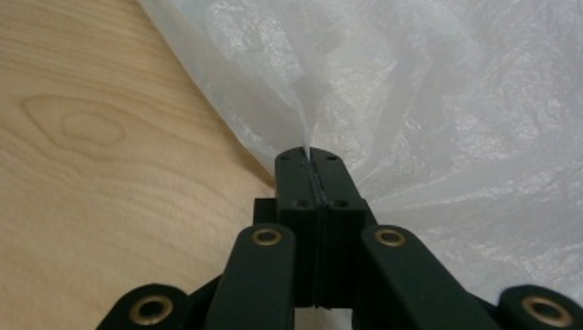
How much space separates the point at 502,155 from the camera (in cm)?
11.8

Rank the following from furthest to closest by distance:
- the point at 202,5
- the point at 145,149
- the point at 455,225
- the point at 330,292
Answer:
1. the point at 202,5
2. the point at 145,149
3. the point at 455,225
4. the point at 330,292

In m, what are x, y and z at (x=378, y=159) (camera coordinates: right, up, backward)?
(0.027, 0.002, -0.113)

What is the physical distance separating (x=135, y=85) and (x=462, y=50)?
0.132m

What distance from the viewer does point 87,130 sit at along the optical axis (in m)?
0.126

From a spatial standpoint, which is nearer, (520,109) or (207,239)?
(207,239)

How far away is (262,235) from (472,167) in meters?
0.075

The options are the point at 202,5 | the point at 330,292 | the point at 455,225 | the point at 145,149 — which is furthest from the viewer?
the point at 202,5

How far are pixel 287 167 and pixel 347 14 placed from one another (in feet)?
0.332

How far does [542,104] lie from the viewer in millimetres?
133

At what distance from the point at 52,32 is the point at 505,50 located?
0.637ft

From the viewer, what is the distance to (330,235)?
77 mm

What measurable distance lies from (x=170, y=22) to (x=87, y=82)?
1.60 inches

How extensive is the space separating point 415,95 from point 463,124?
0.76 inches

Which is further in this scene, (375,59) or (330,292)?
(375,59)

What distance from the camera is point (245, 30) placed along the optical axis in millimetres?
138

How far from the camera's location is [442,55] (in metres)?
0.146

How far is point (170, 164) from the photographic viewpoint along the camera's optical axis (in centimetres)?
12.0

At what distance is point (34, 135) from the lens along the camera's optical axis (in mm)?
123

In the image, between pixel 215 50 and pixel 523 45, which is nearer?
pixel 215 50

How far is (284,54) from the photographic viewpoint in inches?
5.27

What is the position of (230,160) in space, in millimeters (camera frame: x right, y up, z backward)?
(-21, 1, -122)

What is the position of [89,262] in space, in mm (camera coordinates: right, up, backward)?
(-58, -28, -101)
